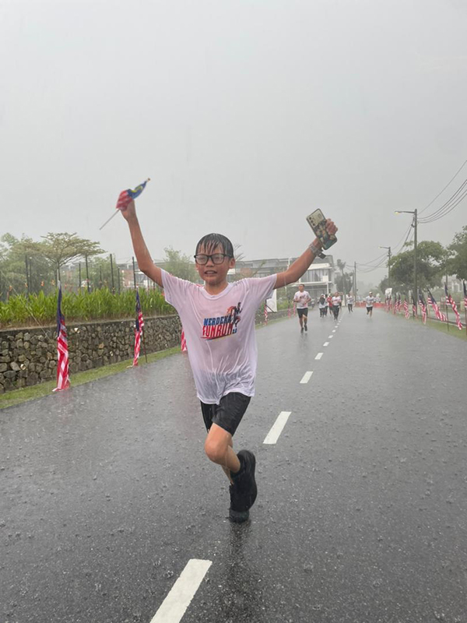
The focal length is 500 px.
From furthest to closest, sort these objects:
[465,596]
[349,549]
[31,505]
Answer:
[31,505]
[349,549]
[465,596]

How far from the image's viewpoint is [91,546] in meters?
3.06

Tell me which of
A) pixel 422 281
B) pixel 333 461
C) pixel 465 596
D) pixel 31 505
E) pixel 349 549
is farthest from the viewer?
pixel 422 281

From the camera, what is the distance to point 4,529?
335 centimetres

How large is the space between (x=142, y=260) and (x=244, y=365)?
38.6 inches

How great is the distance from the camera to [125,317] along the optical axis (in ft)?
53.6

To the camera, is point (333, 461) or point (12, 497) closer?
point (12, 497)

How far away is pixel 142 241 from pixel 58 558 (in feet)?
6.60

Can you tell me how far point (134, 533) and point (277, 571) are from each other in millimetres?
1001

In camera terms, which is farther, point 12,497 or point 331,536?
point 12,497

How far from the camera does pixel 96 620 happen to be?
2.31 m

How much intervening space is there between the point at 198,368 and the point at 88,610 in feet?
4.84

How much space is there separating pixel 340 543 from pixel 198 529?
89 centimetres

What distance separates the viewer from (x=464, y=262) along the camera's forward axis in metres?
42.8

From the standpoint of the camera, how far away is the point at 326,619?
229 cm

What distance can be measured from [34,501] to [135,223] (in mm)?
2263

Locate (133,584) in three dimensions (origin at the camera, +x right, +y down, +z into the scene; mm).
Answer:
(-519, 1416, 2600)

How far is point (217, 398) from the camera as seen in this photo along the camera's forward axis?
3.31m

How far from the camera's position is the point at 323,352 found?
14.4 meters

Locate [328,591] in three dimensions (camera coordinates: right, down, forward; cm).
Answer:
(48, 140, 251)

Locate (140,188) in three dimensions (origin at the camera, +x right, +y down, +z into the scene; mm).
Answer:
(-599, -794, 3227)

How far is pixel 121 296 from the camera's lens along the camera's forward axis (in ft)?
53.8

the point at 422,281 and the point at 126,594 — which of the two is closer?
the point at 126,594
